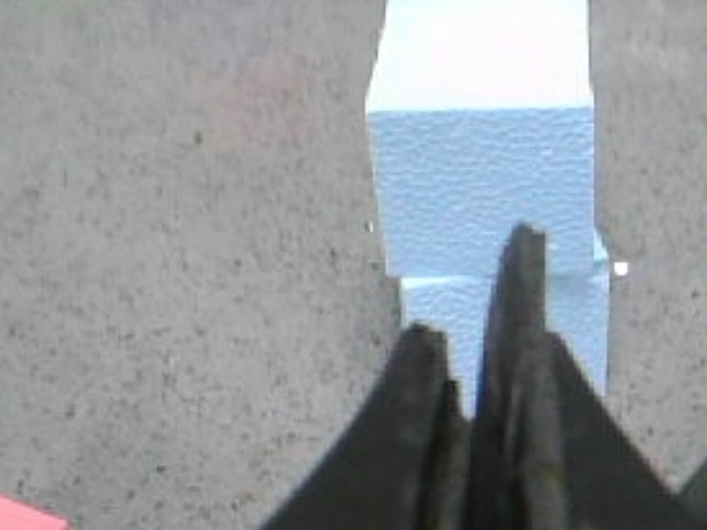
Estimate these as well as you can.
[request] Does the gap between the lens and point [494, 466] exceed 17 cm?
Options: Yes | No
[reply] No
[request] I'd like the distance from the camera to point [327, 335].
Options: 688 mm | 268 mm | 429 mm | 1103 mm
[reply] 429 mm
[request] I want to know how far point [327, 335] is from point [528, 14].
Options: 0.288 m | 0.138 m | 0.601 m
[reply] 0.138 m
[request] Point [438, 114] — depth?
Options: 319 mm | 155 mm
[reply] 319 mm
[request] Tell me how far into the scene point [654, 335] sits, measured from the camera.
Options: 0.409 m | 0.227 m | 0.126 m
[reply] 0.409 m
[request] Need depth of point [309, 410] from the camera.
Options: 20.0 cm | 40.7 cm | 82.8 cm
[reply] 40.7 cm
